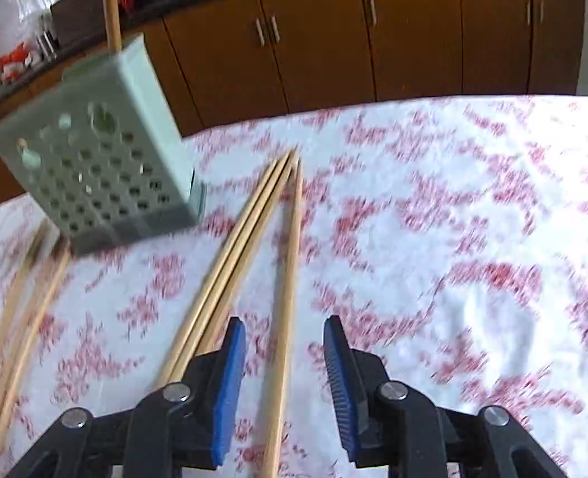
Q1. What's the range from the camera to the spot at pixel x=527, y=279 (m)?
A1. Close to 0.167 metres.

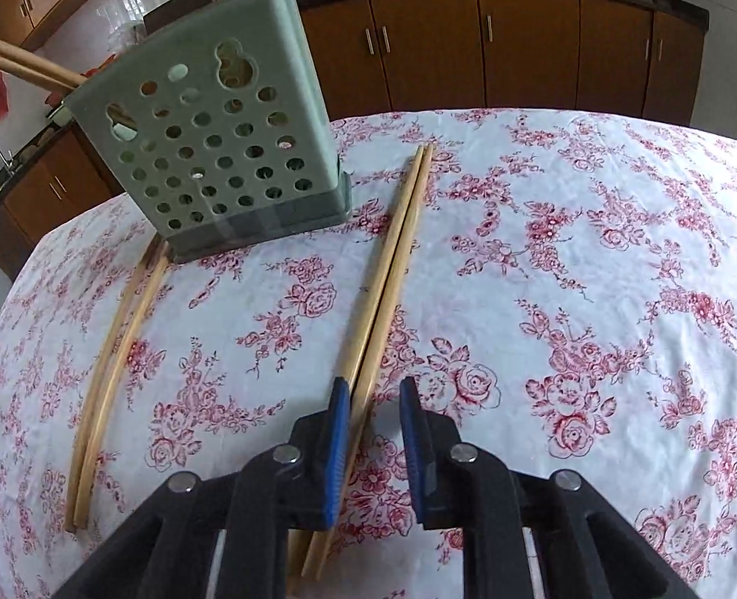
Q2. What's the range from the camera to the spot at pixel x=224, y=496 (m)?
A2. Close to 0.068 metres.

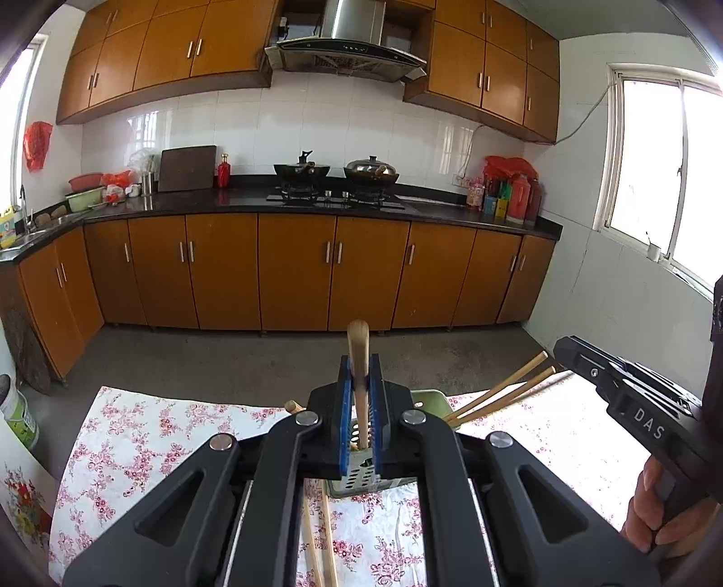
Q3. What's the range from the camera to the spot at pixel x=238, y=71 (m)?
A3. Close to 0.964 metres.

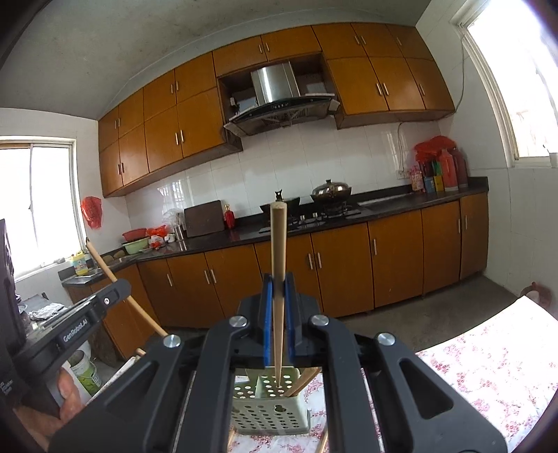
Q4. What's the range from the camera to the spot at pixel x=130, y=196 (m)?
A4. Close to 2.098 metres.

